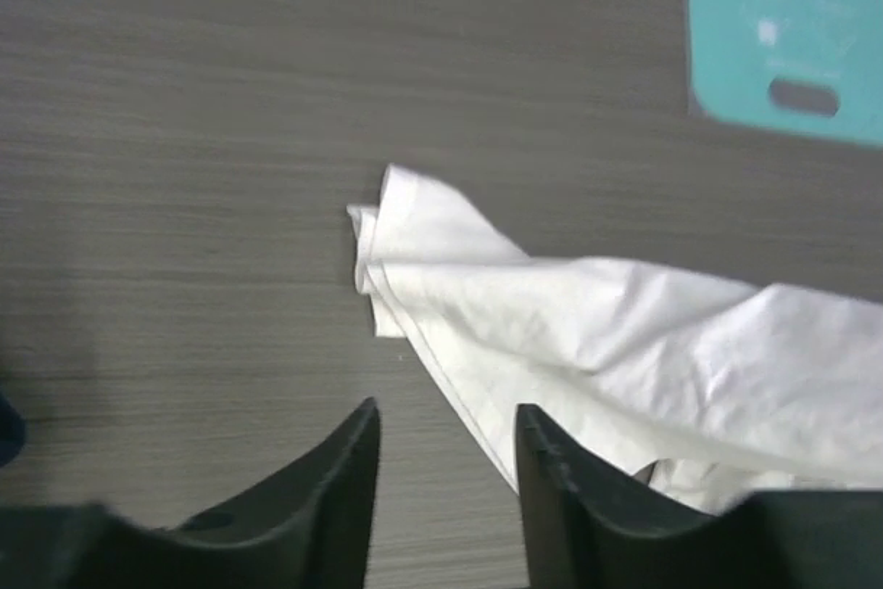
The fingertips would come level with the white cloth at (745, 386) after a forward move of 15.8 centimetres.
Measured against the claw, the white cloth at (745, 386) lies right.
